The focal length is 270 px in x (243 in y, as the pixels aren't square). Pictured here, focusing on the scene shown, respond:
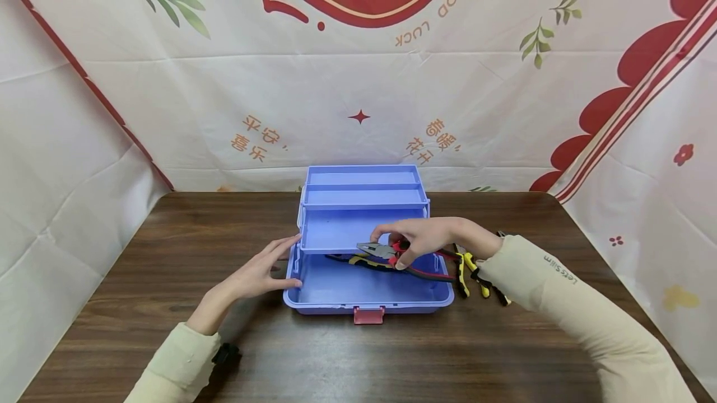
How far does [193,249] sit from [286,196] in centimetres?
25.1

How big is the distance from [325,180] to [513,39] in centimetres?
42.1

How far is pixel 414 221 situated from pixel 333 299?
0.231 meters

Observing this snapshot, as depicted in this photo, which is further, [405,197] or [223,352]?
[405,197]

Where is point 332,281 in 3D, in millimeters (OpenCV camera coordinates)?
(-30, 171, 515)

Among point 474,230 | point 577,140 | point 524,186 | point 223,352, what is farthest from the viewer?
point 524,186

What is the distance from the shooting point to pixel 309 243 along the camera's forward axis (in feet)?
1.596

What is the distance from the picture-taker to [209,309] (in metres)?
0.357

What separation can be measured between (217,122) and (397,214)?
41.2 centimetres

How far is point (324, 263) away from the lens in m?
0.535

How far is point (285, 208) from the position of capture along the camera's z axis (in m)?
0.672

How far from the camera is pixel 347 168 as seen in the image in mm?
576

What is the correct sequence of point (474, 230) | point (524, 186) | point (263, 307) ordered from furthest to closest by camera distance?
point (524, 186) → point (263, 307) → point (474, 230)

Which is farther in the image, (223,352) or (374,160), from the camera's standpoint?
(374,160)

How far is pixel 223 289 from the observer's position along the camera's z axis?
0.373 meters

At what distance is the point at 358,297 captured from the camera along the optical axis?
489 mm

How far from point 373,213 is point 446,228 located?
20.6 cm

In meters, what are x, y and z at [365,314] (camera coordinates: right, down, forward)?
(0.029, 0.209, 0.442)

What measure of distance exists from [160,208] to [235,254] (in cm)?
26.5

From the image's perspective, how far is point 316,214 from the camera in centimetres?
54.0

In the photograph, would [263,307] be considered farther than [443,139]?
No

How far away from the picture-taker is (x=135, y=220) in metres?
0.612

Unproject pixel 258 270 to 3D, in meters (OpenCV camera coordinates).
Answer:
(-0.135, 0.116, 0.404)
